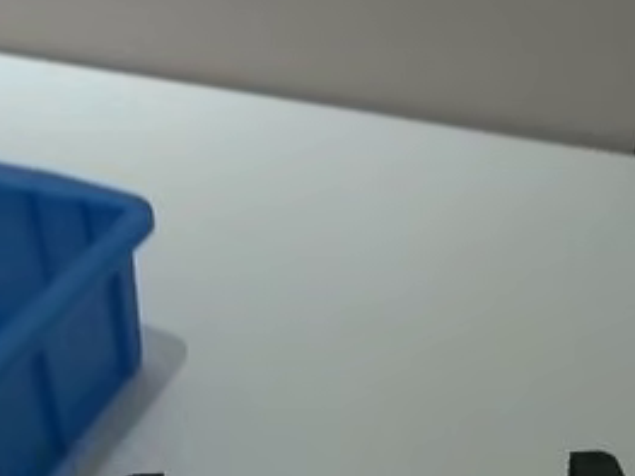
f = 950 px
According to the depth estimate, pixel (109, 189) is 36.6 centimetres from the camera.
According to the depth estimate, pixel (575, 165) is 52.5 centimetres from the camera.
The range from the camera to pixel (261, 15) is 58.2 centimetres.
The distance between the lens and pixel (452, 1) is 53.5 centimetres.
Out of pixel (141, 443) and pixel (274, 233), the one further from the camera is pixel (274, 233).
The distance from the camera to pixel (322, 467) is 35.0 centimetres.
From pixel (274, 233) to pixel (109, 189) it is 12.3 centimetres.
